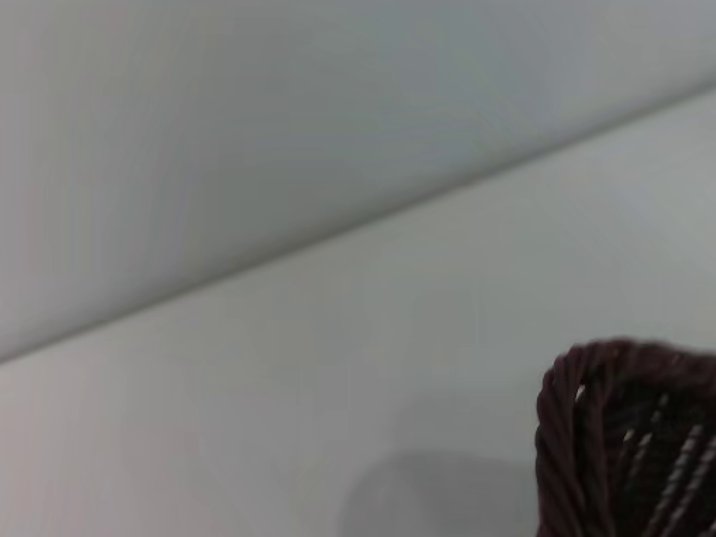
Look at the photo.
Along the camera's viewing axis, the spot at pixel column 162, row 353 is 40.9 cm out.
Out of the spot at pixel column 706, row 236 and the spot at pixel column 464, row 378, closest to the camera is the spot at pixel column 464, row 378.
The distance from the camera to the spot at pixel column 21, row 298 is 38.4 cm.
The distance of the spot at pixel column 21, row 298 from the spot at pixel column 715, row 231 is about 35.6 cm.
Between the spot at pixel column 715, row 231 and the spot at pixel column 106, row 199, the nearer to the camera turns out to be the spot at pixel column 106, row 199.
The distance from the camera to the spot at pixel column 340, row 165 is 43.4 cm.
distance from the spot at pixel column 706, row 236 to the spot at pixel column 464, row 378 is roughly 17.0 cm
